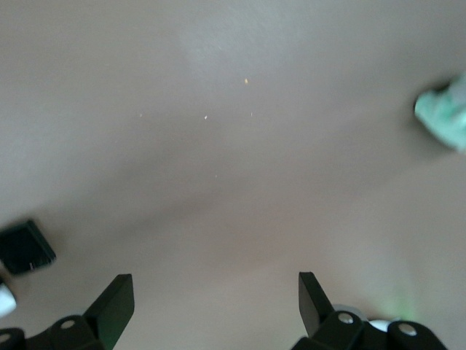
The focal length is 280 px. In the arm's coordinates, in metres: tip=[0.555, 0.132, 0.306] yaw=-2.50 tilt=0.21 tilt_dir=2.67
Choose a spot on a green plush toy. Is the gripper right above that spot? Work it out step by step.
Green plush toy: at (440, 109)
Going straight down, the gripper lands at: (207, 156)
Offset right in the image ~ 0.357 m
Offset up in the image ~ 0.069 m
Image right, in the arm's axes = (cos(yaw), sin(yaw)) = (cos(-2.50), sin(-2.50)) = (-0.801, -0.598)
Image up, in the arm's axes = (-sin(yaw), cos(yaw)) = (0.598, -0.801)
Move = offset right * image right + offset up * image up = 0.357 * (-0.801, -0.598) + 0.069 * (0.598, -0.801) = (-0.245, -0.269) m
New position = tip + move = (0.555, 0.132) + (-0.245, -0.269) = (0.310, -0.137) m
Length of the move = sqrt((-0.245)**2 + (-0.269)**2) = 0.364 m
Lined up (within 0.02 m)? 0.364 >= 0.02, so no
